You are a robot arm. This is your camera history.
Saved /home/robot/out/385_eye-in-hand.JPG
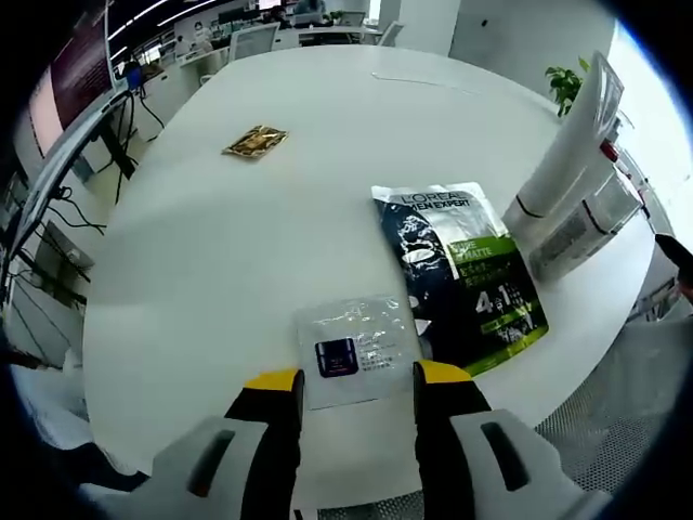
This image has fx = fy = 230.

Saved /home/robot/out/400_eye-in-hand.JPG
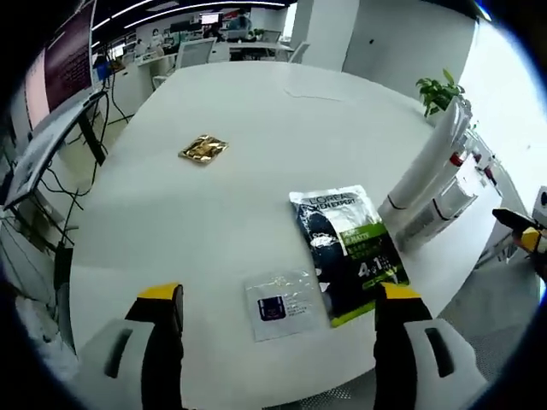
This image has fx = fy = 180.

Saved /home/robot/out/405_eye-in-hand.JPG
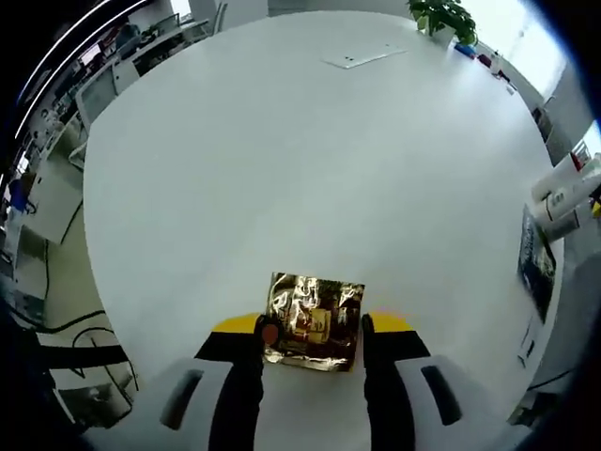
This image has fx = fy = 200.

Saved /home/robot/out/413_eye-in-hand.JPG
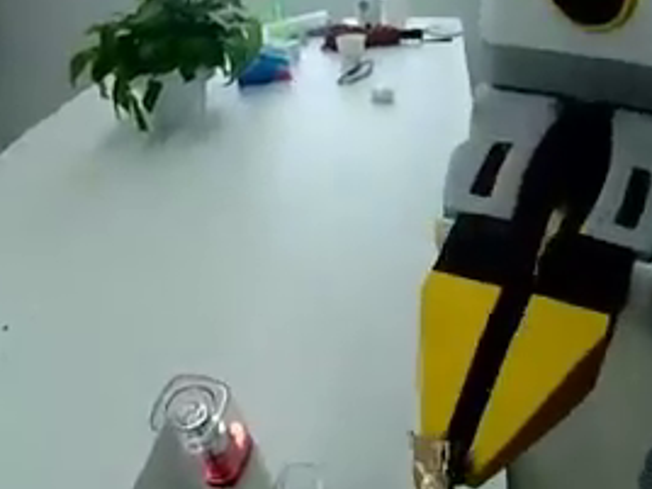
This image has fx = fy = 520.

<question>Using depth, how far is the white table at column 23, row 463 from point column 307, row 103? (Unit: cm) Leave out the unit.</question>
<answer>85.5</answer>
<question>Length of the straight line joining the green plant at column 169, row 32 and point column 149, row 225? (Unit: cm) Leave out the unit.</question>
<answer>40.8</answer>
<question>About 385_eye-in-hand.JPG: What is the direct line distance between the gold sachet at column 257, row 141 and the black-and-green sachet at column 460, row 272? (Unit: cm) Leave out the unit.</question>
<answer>25.1</answer>
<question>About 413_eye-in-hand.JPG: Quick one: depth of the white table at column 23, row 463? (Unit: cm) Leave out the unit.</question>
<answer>40.5</answer>
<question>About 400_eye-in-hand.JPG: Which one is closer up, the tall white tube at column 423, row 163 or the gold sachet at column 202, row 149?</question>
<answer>tall white tube</answer>
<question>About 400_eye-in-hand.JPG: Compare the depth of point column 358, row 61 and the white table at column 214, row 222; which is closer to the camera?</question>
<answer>white table at column 214, row 222</answer>
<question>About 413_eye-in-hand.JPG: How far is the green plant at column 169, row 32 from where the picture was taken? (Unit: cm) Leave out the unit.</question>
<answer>88.7</answer>
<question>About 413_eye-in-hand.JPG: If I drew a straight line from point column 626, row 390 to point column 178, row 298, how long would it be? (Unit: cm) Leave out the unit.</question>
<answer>46.8</answer>
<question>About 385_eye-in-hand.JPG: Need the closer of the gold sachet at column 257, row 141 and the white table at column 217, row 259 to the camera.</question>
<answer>white table</answer>
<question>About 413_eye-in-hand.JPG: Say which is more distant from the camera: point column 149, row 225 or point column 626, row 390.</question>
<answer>point column 149, row 225</answer>
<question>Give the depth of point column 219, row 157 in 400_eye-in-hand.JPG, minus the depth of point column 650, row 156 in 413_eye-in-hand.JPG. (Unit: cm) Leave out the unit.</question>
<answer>12.5</answer>
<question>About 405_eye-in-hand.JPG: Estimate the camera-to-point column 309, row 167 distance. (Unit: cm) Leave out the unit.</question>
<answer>16.3</answer>
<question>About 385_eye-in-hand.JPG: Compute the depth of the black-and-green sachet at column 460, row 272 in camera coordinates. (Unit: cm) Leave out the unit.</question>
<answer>15.1</answer>
